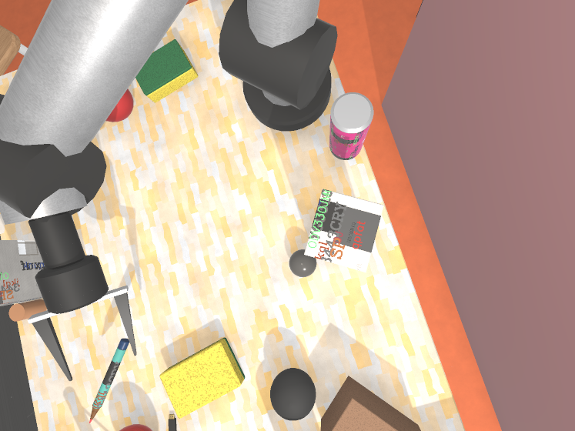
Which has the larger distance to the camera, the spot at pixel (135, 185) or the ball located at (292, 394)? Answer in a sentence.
Of the spot at pixel (135, 185) and the ball located at (292, 394), the more remote from the camera is the spot at pixel (135, 185).
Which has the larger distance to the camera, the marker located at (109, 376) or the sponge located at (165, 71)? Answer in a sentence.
Of the marker located at (109, 376) and the sponge located at (165, 71), the more remote from the camera is the sponge.
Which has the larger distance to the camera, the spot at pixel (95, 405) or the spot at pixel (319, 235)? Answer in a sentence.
Of the spot at pixel (95, 405) and the spot at pixel (319, 235), the more remote from the camera is the spot at pixel (95, 405).
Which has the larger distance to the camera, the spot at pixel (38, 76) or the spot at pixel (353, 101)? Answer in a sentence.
Of the spot at pixel (38, 76) and the spot at pixel (353, 101), the more remote from the camera is the spot at pixel (353, 101).
